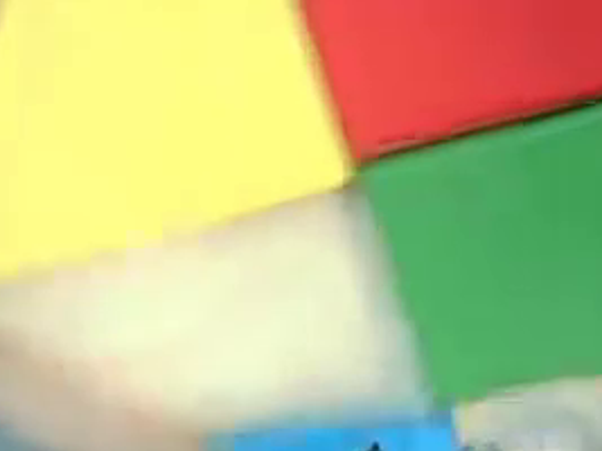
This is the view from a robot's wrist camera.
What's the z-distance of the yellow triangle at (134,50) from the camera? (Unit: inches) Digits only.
5.2

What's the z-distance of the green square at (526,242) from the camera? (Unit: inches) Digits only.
5.0

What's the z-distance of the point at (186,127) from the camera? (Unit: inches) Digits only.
5.3

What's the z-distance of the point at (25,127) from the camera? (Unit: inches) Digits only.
5.5

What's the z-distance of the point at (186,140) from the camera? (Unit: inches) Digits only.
5.3

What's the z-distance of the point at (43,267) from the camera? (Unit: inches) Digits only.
5.8

